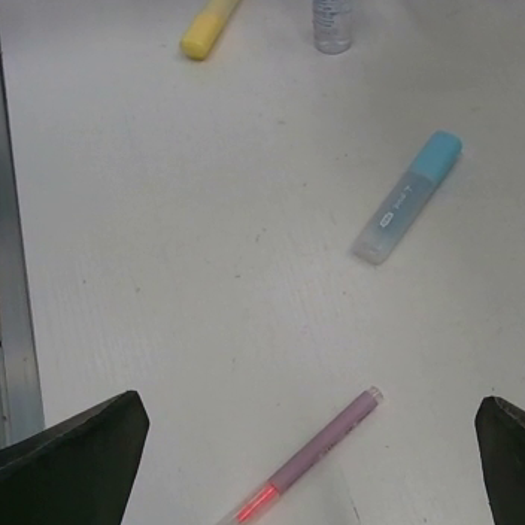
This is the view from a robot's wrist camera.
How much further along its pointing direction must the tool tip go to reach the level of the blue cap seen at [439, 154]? 28.3 centimetres from the fingertips.
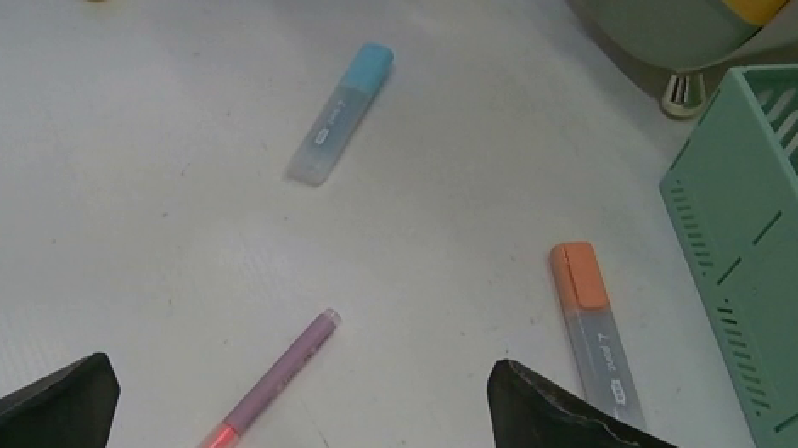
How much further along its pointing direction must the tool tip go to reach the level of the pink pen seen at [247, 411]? 8.1 centimetres from the fingertips.
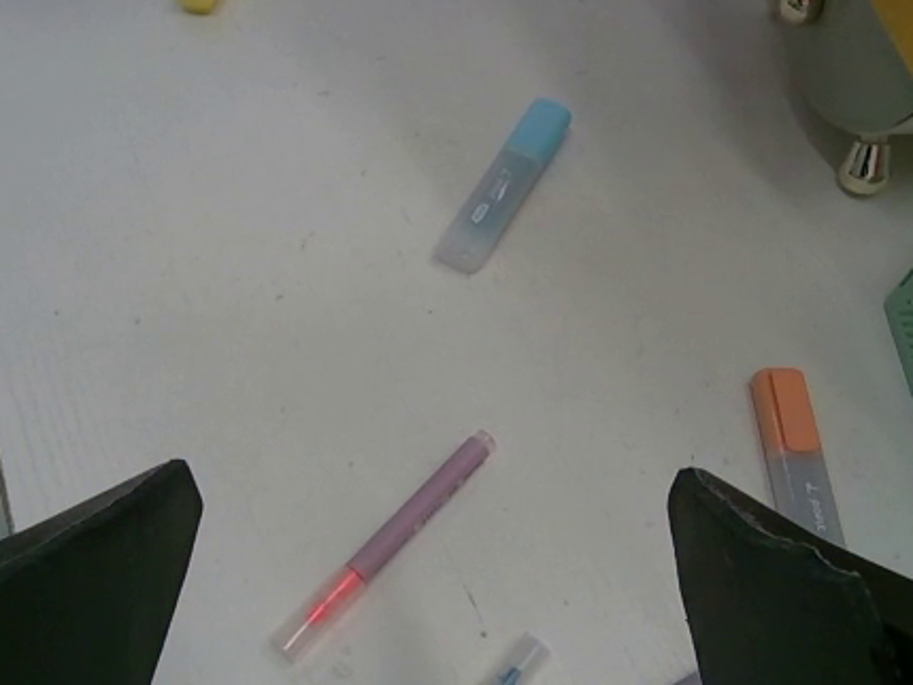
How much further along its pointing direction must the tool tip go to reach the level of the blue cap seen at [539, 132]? 30.2 centimetres from the fingertips.
